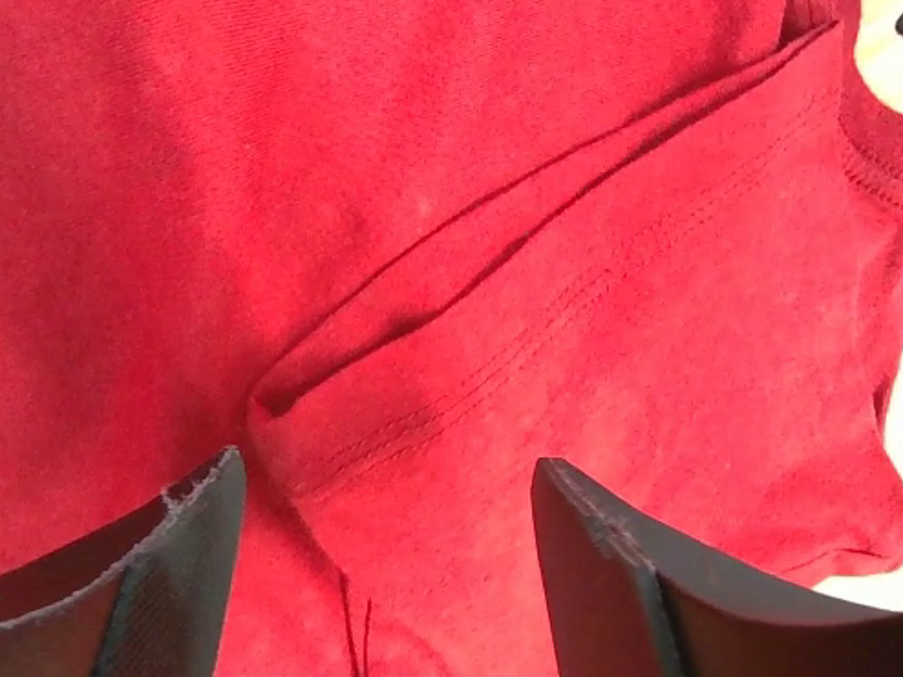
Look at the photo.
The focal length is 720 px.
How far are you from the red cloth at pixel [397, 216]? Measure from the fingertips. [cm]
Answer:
5.6 cm
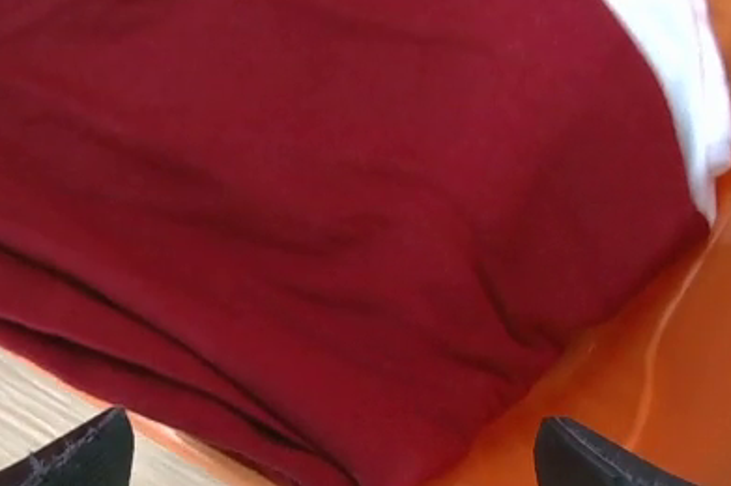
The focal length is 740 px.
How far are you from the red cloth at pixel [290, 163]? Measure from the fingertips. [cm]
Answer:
13.4 cm
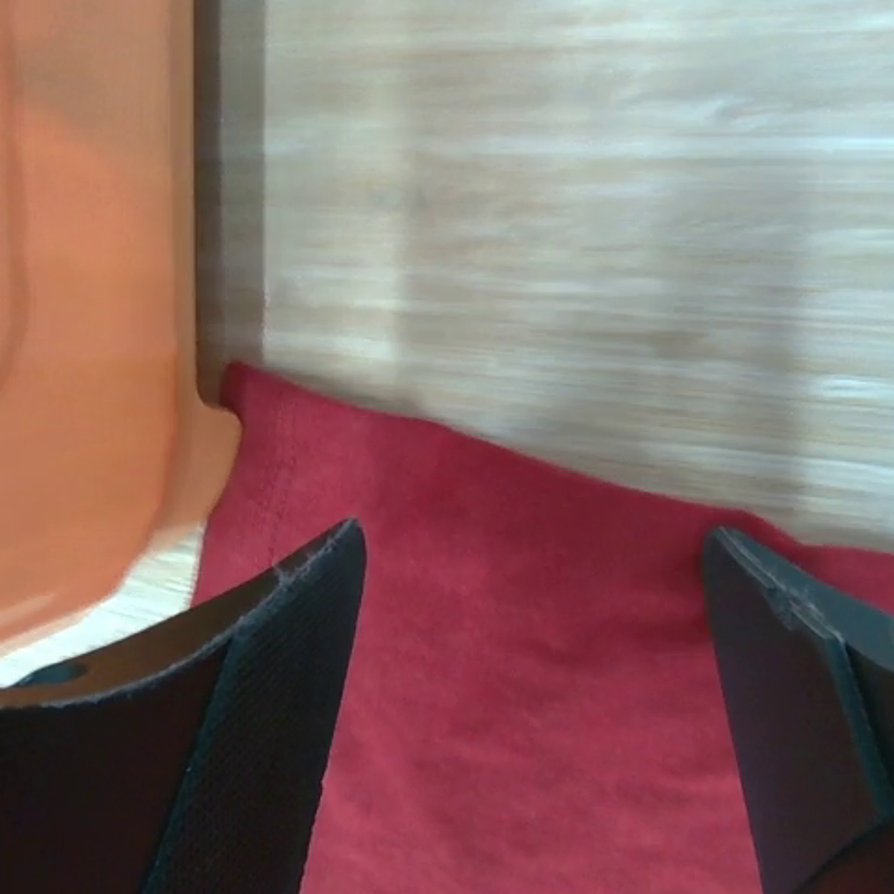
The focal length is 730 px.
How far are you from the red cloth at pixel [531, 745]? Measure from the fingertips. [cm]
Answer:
5.6 cm
